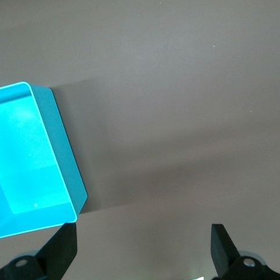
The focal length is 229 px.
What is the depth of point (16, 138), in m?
0.576
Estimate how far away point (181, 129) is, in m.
0.560
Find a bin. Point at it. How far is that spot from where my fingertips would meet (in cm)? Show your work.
Where the fingertips would meet: pixel (145, 227), depth ≈ 16.4 cm
Bin: pixel (66, 159), depth ≈ 53.1 cm
Forward = object depth - fingertip depth = 53.1 - 16.4 = 36.7 cm
Right of the fingertips ≈ -20.8 cm
Down from the fingertips ≈ -1.9 cm
Distance = √(forward² + right² + down²) = √(36.7² + (-20.8)² + (-1.9)²) = 42.2 cm
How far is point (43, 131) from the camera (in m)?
0.570
